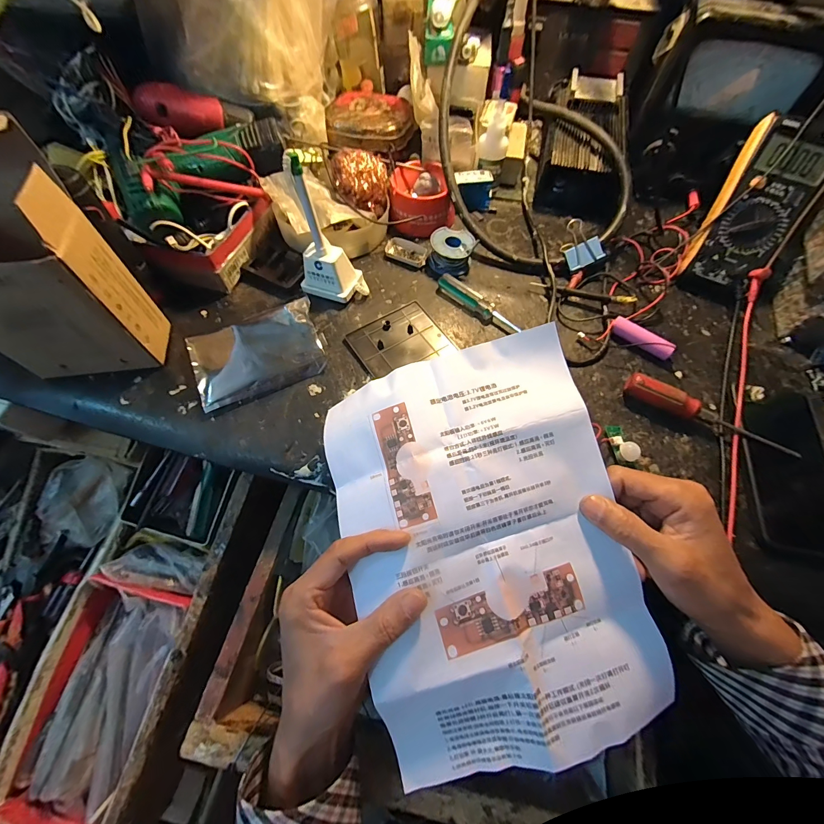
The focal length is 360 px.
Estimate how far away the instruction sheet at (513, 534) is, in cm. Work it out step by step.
Edges: (417, 361), (556, 772)
Physical span across the view ≈ 32.4 cm
Span in pixels = √((556 − 417)² + (772 − 361)²) = 434 px
Depth = focal length × physical span / span in pixels = 360 × 32.4 / 434 = 26.9 cm
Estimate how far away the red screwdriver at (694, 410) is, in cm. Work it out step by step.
Edges: (624, 383), (800, 455)
Physical span across the view ≈ 18.2 cm
Span in pixels = √((800 − 624)² + (455 − 383)²) = 190 px
Depth = focal length × physical span / span in pixels = 360 × 18.2 / 190 = 34.5 cm
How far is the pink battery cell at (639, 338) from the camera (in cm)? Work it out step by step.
Edges: (611, 323), (672, 355)
Physical span across the view ≈ 7.5 cm
Span in pixels = √((672 − 611)² + (355 − 323)²) = 69 px
Depth = focal length × physical span / span in pixels = 360 × 7.5 / 69 = 39.1 cm
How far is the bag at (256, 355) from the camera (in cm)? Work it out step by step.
Edges: (195, 378), (318, 335)
Physical span across the view ≈ 13.2 cm
Span in pixels = √((318 − 195)² + (378 − 335)²) = 130 px
Depth = focal length × physical span / span in pixels = 360 × 13.2 / 130 = 36.6 cm
